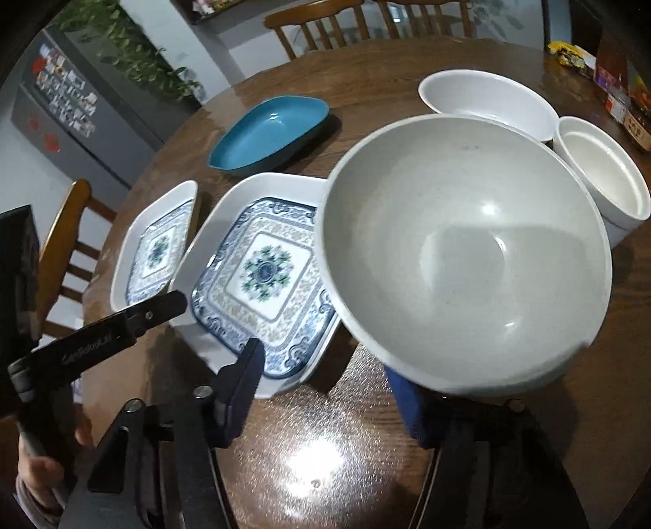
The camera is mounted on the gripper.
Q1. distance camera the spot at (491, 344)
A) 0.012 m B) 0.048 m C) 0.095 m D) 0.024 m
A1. C) 0.095 m

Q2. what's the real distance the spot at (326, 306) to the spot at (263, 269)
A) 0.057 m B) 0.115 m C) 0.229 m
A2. A) 0.057 m

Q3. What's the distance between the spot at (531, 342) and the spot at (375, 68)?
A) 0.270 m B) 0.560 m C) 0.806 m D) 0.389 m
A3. D) 0.389 m

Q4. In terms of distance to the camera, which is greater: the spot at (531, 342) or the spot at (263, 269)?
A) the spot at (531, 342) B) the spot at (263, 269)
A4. B) the spot at (263, 269)

